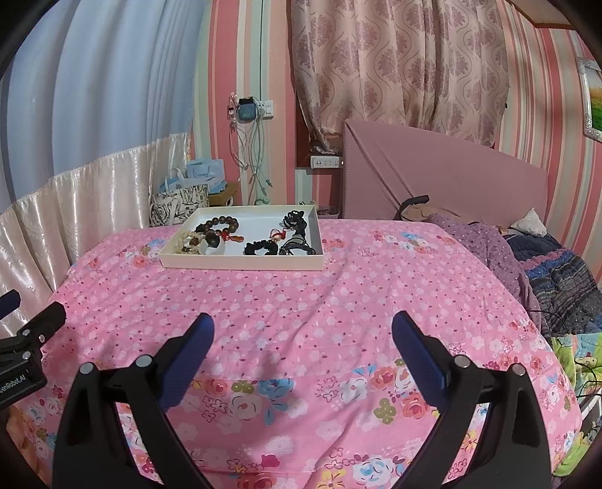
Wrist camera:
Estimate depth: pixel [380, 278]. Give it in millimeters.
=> 398 millimeters.
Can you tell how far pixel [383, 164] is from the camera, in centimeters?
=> 105.2 centimeters.
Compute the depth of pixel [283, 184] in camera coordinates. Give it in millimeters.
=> 1204 millimeters.
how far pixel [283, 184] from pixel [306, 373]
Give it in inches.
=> 42.3 inches.
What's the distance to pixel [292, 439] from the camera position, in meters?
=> 0.173 meters.
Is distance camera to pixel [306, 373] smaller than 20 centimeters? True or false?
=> False.
